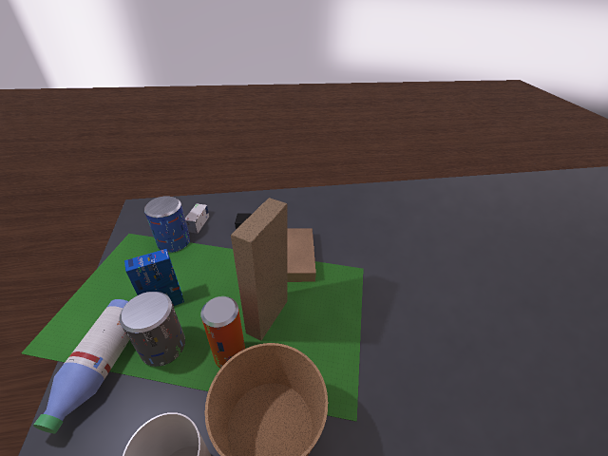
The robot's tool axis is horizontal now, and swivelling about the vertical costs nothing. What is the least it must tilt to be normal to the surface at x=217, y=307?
90°.
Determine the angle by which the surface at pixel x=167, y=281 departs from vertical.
0°.
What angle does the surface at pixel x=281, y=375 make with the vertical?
7°.
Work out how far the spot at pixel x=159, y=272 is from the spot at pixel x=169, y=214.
15.5 centimetres.
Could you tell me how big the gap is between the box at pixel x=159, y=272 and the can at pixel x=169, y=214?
11.9 centimetres.
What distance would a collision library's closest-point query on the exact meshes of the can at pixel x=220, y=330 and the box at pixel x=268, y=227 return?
2.1 centimetres.
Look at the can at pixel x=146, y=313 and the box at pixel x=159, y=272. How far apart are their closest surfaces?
4.1 centimetres.
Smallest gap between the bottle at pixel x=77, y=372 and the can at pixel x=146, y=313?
1.4 centimetres.
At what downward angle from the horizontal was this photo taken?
41°.
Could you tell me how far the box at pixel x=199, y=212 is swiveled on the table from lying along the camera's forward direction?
10°.
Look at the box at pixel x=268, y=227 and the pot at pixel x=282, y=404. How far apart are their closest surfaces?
6.2 centimetres.
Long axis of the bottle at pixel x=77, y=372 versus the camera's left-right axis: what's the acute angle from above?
81°.
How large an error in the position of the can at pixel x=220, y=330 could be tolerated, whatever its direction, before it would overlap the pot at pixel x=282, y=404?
3.0 centimetres.
